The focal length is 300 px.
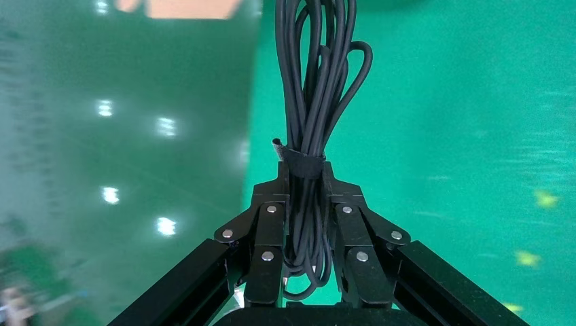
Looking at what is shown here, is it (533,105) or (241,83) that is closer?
(533,105)

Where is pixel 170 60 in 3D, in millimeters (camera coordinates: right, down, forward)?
(-186, -166, 461)

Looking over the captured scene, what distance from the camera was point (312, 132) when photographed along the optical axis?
0.474ft

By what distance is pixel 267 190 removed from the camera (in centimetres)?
13.8

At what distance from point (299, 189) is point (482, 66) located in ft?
0.74

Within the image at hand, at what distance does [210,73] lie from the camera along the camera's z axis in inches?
16.69

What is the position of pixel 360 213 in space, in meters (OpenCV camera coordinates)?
(0.029, 0.019, 0.118)

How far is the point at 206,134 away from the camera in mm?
454

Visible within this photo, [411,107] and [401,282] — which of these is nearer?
[401,282]

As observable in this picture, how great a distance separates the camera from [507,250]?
0.28 metres

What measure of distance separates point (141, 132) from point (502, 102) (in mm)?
539

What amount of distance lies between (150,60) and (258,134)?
0.796 ft

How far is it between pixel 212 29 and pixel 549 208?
0.43 meters

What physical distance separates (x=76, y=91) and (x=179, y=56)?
0.34m

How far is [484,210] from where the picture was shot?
0.28 metres

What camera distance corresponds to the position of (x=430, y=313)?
90mm

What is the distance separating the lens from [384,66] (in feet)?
1.00

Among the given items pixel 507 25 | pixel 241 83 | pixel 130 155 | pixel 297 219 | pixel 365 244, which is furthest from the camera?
pixel 130 155

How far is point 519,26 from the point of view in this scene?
0.24 metres

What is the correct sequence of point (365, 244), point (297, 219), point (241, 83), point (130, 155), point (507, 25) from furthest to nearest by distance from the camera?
point (130, 155)
point (241, 83)
point (507, 25)
point (297, 219)
point (365, 244)

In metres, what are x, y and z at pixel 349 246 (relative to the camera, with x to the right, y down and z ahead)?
(0.021, 0.027, 0.100)

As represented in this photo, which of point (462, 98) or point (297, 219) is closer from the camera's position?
point (297, 219)

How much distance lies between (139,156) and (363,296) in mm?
572
